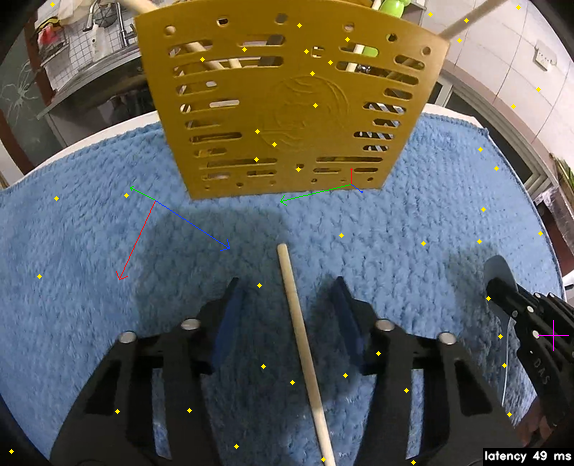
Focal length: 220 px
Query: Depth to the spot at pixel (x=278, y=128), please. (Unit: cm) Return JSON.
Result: {"estimate_cm": 11.0}
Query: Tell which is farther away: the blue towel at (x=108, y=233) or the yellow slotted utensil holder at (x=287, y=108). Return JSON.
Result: {"estimate": "blue towel"}
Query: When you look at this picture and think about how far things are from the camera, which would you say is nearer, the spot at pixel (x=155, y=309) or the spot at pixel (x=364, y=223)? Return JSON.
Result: {"estimate": "spot at pixel (x=155, y=309)"}
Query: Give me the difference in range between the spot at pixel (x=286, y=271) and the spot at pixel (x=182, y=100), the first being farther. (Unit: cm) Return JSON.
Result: {"estimate_cm": 4.1}
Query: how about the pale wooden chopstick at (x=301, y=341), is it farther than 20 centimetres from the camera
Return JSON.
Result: {"estimate": false}
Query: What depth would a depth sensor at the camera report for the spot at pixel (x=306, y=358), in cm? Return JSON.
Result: {"estimate_cm": 10.2}
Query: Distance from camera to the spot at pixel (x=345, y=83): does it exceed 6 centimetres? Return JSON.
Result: {"estimate": true}
